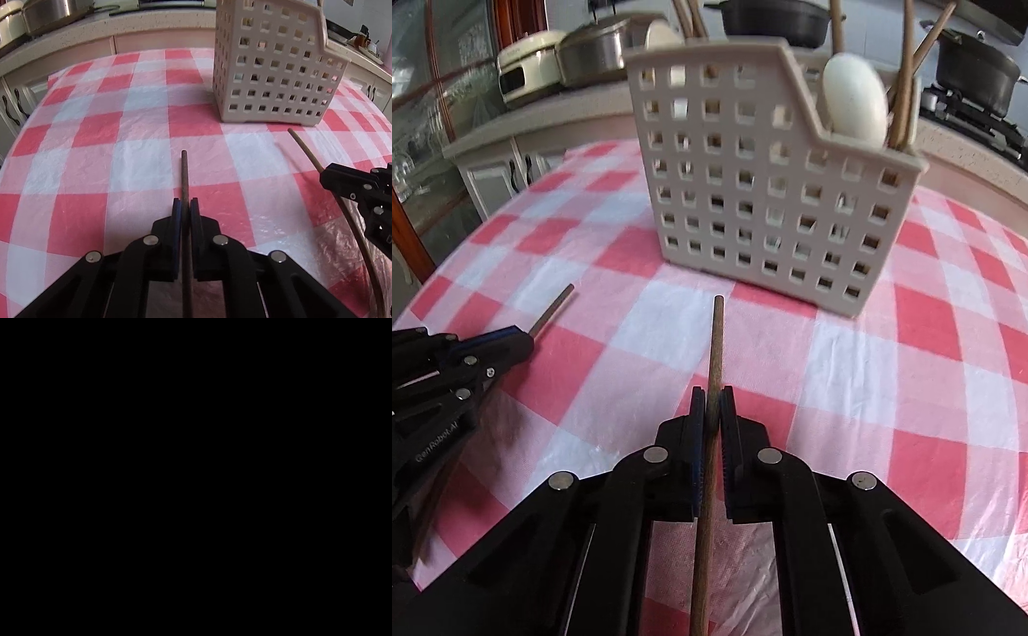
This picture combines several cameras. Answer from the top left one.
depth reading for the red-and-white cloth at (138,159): 16.9 cm
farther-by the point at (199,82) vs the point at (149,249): 19.7 cm
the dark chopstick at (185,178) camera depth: 15.3 cm
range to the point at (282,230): 13.0 cm
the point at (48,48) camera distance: 27.6 cm
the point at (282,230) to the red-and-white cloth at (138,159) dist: 14.1 cm
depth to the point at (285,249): 12.0 cm
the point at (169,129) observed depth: 19.6 cm
